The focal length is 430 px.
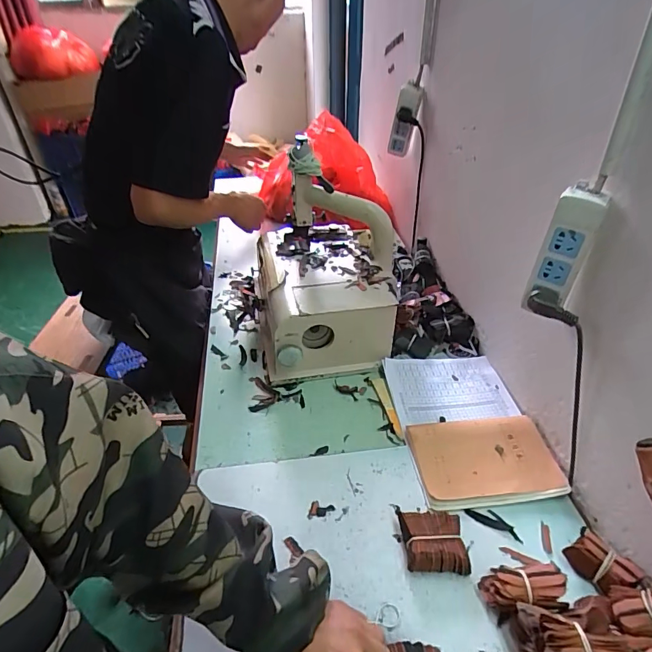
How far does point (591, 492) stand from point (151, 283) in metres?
0.813

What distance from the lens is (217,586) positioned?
38.1 centimetres

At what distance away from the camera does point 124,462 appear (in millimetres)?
363

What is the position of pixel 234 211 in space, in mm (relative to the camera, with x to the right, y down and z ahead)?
(-186, -233, 883)

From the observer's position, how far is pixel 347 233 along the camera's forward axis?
37.72 inches

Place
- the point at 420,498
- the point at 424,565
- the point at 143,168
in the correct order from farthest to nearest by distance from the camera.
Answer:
the point at 143,168 → the point at 420,498 → the point at 424,565

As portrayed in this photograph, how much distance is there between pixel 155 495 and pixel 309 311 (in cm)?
43.0

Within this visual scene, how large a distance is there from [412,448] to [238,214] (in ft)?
1.862

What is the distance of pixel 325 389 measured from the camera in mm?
793

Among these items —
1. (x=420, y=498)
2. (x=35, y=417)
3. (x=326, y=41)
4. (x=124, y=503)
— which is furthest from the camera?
(x=326, y=41)

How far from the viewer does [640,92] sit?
452mm

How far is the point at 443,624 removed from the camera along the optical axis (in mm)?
497

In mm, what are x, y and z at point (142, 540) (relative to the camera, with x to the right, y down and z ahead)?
(-156, 183, 369)

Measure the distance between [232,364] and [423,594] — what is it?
0.503 m

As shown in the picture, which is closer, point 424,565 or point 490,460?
point 424,565

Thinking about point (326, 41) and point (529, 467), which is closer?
point (529, 467)

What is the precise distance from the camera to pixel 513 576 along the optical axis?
50.0 cm

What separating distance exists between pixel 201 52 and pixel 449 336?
664 millimetres

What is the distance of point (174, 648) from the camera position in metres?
0.479

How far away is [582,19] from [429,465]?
767 millimetres

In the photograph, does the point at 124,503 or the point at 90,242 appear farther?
the point at 90,242

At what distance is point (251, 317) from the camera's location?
94.9cm

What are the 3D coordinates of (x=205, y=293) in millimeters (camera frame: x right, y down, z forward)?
(-276, -74, 992)
